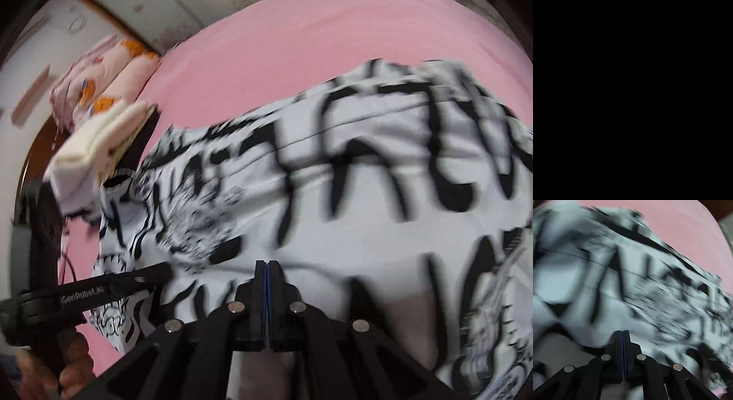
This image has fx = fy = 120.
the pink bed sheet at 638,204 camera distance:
233 millimetres.
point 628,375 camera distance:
64 millimetres.
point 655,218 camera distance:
244 millimetres.
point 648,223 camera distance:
221 millimetres.
